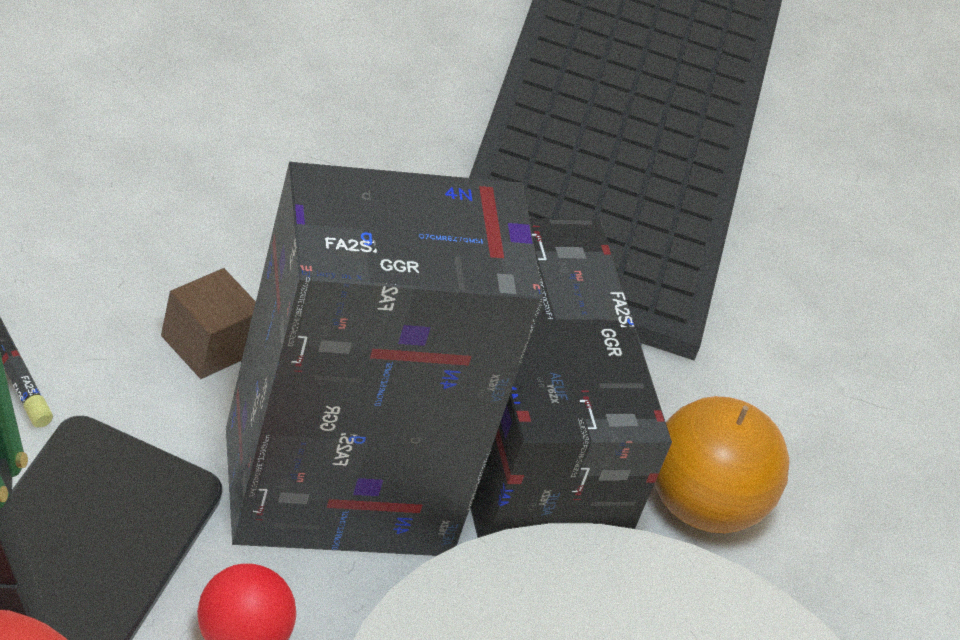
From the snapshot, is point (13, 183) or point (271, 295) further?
point (13, 183)

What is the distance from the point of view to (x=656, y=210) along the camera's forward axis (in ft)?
4.157

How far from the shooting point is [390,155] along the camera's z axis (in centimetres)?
127.6

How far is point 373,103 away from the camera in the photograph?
1300 millimetres

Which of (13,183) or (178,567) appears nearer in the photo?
(178,567)

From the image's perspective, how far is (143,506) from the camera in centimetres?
107.7

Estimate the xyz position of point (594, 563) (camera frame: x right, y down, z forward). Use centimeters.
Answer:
(4.9, 10.4, 110.0)

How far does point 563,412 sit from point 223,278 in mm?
176

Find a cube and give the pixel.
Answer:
[208, 322]

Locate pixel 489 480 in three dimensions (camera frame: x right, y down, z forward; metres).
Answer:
(0.004, 0.069, 1.101)

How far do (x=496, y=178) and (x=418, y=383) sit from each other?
0.837 feet

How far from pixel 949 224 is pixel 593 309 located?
29.4 centimetres

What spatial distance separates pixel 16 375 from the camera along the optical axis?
111.1 centimetres

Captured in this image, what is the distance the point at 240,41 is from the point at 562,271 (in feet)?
0.873

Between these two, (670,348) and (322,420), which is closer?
(322,420)

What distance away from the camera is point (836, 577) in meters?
1.150

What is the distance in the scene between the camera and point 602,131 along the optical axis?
1.300 m

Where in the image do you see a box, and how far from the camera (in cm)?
(378, 359), 100.9 cm

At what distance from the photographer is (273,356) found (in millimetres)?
1016
